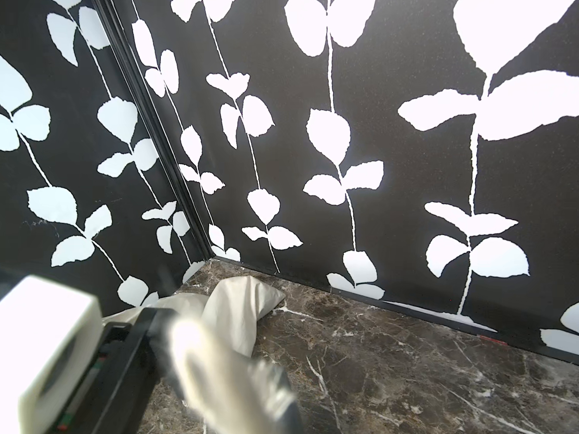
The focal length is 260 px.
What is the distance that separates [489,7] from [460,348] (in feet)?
1.580

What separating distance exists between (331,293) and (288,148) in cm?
34.5

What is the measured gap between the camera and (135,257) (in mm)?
704

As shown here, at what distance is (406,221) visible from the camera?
51.7cm

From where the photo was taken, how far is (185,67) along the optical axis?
1.901ft

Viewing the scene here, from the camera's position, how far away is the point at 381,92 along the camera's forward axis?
1.403ft

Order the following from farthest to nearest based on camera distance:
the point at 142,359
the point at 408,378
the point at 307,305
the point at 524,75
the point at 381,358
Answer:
the point at 307,305, the point at 381,358, the point at 408,378, the point at 524,75, the point at 142,359

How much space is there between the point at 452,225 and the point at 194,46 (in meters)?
0.597

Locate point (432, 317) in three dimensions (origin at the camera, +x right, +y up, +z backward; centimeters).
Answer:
(29.1, -19.7, -56.8)

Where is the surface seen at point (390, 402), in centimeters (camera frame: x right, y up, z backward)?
(16.4, -28.7, -44.0)

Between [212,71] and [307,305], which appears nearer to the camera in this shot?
[212,71]

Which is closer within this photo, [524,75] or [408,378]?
[524,75]

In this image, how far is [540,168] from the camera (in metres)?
0.388

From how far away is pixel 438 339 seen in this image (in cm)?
51.7

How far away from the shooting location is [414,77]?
40.0 centimetres

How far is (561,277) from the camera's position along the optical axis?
1.447 feet

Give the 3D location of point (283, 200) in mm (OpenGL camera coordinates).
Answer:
(-19, 35, -639)

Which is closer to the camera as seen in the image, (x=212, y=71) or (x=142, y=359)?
(x=142, y=359)

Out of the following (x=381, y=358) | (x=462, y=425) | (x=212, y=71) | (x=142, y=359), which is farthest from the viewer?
(x=212, y=71)

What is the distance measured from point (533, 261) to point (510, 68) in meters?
0.276

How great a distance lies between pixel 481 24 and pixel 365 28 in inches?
5.33

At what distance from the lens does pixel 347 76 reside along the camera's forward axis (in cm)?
43.8

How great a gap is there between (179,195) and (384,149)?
2.034 ft
